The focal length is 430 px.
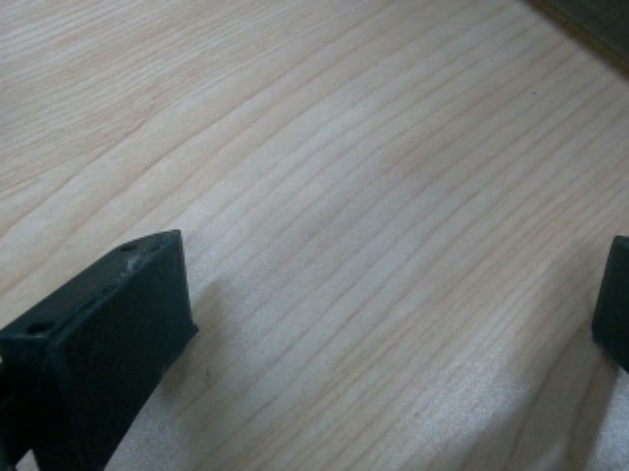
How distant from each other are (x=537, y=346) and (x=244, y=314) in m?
0.07

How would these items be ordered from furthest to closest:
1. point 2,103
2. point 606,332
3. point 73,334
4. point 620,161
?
point 2,103 → point 620,161 → point 606,332 → point 73,334

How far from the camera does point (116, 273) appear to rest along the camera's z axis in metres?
0.07

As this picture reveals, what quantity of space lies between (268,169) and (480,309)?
64 millimetres

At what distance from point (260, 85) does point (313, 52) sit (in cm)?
2.1

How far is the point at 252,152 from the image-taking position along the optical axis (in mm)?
119

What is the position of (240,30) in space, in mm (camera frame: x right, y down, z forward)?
(-23, -66, 140)

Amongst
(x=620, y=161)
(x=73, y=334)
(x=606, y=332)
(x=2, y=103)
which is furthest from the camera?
(x=2, y=103)

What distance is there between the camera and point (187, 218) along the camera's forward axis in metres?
0.11

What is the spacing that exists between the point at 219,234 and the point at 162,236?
0.03 meters

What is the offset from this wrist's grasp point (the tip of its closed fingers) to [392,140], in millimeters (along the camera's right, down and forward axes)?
(2, -34, 5)

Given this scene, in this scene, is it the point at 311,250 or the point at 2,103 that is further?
the point at 2,103

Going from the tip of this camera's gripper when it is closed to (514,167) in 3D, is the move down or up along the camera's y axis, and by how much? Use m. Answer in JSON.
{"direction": "up", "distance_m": 0.026}

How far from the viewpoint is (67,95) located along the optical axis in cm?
13.2

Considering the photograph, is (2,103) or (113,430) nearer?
(113,430)

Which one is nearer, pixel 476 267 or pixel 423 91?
pixel 476 267

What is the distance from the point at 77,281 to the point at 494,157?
0.328 ft

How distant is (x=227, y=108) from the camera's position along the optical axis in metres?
0.13

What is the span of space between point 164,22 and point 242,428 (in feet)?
0.42

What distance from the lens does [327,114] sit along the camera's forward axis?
122 millimetres

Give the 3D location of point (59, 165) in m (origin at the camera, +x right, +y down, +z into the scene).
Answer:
(-0.068, -0.019, 0.121)

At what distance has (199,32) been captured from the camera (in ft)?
0.46

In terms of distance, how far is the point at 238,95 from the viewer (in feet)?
0.42

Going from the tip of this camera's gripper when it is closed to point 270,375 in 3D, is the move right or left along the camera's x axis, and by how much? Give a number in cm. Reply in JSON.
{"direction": "left", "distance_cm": 2.9}

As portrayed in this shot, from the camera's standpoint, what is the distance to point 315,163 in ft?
0.38

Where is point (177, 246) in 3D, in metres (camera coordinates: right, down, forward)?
(-0.026, 0.002, 0.084)

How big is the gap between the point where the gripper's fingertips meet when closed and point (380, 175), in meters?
0.02
